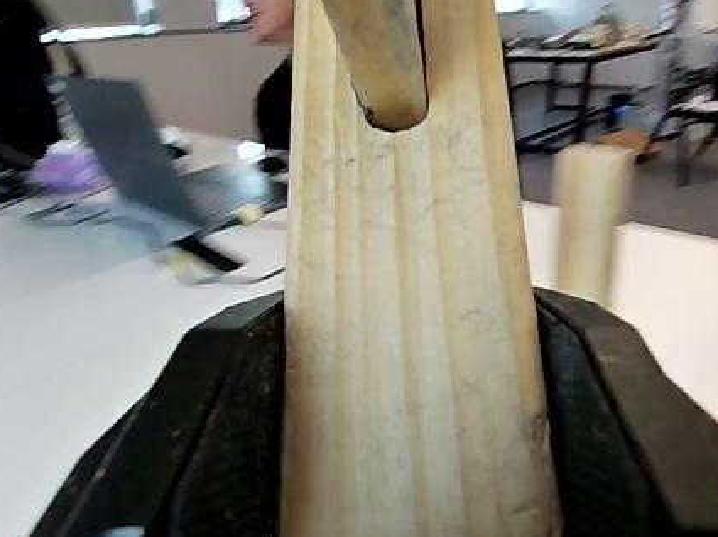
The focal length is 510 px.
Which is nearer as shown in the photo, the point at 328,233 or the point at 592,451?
the point at 592,451

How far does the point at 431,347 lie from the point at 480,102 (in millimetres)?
44

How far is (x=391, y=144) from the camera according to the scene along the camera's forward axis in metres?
0.09

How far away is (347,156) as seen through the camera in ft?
0.30

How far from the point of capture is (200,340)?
7.6 cm

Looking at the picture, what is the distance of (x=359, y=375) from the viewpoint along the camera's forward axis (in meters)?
0.08

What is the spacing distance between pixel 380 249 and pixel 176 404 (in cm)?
3.9

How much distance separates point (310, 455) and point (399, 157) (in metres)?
0.05

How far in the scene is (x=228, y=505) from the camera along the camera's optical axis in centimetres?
6.3

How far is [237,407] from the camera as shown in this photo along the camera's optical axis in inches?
2.67

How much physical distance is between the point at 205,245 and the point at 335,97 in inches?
27.84

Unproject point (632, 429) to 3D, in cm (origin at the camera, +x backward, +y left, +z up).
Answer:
(-5.4, -3.0, -1.8)

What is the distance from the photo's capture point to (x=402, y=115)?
0.09 m

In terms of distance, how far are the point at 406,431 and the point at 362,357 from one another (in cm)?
1.3

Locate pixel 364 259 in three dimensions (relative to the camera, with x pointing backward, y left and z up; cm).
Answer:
(-8.6, -0.1, 0.2)

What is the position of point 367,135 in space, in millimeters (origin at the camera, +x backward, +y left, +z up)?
(-92, -2, 24)

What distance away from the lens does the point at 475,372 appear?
7.5cm

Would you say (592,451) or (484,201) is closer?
(592,451)

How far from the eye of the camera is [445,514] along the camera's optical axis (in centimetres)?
7.1

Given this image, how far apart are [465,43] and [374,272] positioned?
0.04m
